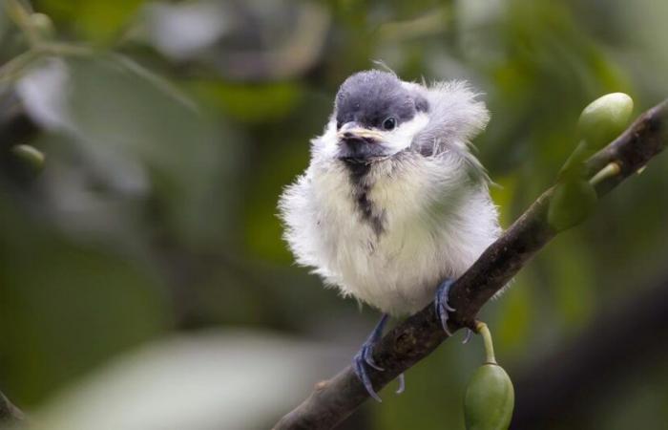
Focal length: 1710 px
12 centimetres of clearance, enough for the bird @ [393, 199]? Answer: yes
